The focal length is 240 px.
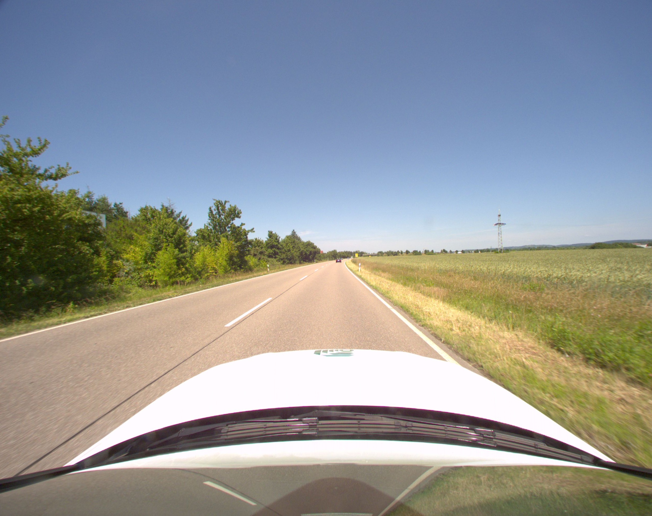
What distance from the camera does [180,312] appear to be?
278 inches

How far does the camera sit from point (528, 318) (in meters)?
5.37

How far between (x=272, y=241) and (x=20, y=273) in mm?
39038

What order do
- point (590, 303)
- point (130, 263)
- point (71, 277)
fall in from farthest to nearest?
point (130, 263)
point (71, 277)
point (590, 303)

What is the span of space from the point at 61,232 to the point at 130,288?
14.2ft

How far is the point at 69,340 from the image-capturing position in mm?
4718

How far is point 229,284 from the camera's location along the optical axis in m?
14.9

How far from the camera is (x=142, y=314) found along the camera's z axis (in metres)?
6.92

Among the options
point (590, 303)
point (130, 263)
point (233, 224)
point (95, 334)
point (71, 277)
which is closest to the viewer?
point (95, 334)

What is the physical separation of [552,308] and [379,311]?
13.8ft

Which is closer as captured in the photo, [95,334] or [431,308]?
[95,334]

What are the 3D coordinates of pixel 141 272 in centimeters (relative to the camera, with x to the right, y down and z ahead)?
(-1298, 108, 1673)

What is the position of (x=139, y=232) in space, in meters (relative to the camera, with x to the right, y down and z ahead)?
(-14.97, -1.82, 19.17)

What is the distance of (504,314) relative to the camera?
5948mm

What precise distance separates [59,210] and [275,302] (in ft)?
28.4

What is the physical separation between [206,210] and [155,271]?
10.9 metres

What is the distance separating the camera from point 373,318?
6.06 metres

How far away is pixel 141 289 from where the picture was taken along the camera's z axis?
13296 millimetres

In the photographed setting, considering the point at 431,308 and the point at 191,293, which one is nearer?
the point at 431,308

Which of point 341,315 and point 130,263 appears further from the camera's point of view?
point 130,263

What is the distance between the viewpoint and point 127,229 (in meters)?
19.0

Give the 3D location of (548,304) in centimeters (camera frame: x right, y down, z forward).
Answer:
(503, 110, 562)

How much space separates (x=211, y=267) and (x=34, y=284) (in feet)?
47.6
